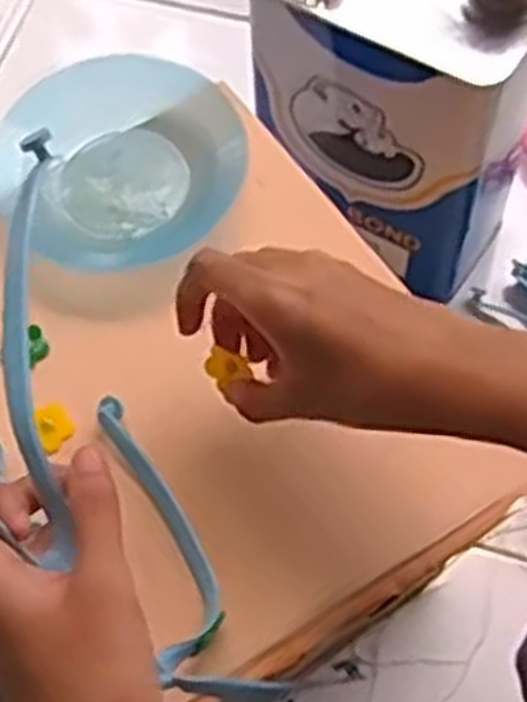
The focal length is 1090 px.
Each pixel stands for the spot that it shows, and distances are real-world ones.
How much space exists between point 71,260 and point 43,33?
1.465 ft

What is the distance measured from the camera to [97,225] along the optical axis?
555 millimetres

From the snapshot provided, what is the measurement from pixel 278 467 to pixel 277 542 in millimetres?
34

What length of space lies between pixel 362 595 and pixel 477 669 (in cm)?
25.0

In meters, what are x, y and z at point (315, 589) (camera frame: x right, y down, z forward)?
(0.022, 0.101, 0.462)

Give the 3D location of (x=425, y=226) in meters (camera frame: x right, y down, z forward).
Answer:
(0.107, -0.083, 0.741)

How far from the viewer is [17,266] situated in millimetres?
398

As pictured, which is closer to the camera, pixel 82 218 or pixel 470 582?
pixel 82 218

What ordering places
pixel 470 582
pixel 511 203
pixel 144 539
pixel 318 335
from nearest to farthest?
1. pixel 318 335
2. pixel 144 539
3. pixel 470 582
4. pixel 511 203

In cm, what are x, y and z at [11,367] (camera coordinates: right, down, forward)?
(-9.0, 0.6, 38.6)

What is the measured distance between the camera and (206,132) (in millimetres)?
565

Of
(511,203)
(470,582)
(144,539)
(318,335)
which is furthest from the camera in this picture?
(511,203)

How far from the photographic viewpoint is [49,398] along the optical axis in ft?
1.69

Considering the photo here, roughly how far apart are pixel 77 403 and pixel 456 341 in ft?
0.65

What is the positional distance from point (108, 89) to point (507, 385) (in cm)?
29.4

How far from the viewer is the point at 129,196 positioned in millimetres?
561

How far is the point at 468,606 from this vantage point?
27.52 inches

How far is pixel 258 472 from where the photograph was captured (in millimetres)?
481

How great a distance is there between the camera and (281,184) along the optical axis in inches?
21.87

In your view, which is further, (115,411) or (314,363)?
(115,411)

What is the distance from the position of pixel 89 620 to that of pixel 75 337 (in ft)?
0.70

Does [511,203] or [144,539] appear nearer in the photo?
[144,539]

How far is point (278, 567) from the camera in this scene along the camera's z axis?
1.523ft
